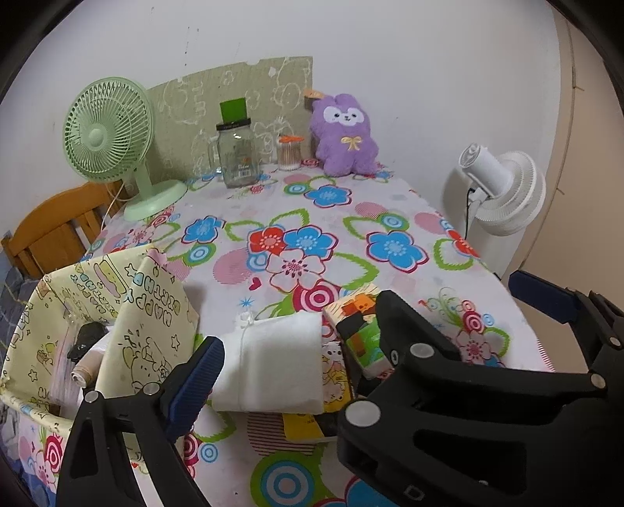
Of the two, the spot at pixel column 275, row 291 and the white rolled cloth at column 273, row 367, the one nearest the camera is the white rolled cloth at column 273, row 367.
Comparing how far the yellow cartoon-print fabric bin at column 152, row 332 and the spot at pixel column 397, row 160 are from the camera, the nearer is the yellow cartoon-print fabric bin at column 152, row 332.
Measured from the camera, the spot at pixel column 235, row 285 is 10 inches away.
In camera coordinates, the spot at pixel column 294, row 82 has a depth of 17 inches.
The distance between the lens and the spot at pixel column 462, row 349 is 7 inches.
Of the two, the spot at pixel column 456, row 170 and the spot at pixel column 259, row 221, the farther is the spot at pixel column 456, row 170.
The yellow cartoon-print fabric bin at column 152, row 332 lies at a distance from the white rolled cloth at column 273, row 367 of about 3 inches.
